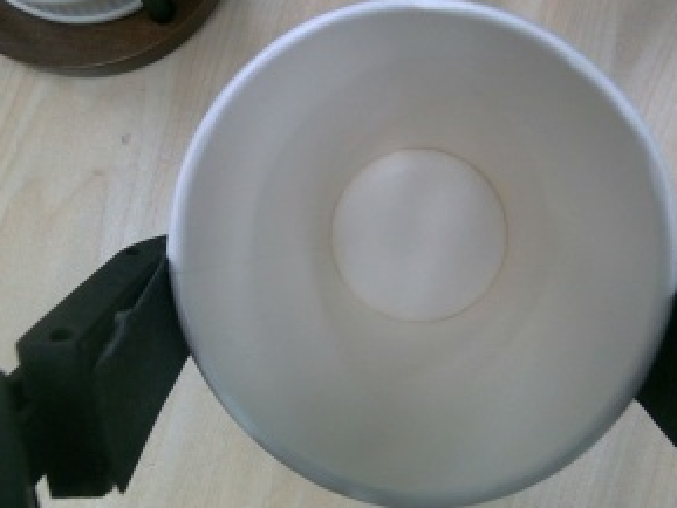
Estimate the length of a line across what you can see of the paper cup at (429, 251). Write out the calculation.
Physical size: about 7.7 cm
Edge pixels: (169, 251), (675, 251)
Apparent size = 675 - 169 = 506 px
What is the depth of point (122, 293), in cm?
7.1
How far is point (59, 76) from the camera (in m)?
0.175
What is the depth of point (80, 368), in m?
0.060
